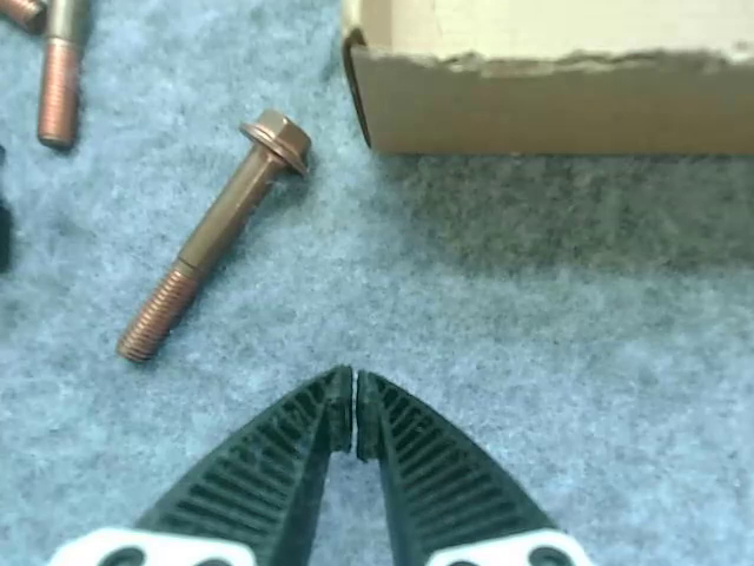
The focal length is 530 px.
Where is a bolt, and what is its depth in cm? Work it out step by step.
Position in the image: (280, 146)
Opposite edges: (173, 326), (289, 120)
Size in the image = √((289 - 173)² + (326 - 120)²) = 236 px
Actual size ≈ 6.3 cm
Depth = focal length × actual size / size in the image = 530 × 6.3 / 236 = 14.1 cm
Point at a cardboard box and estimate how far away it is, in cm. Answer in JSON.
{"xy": [451, 76], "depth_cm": 9.8}
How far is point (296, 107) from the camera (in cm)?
15.0
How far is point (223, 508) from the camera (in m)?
0.083
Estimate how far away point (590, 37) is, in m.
0.147
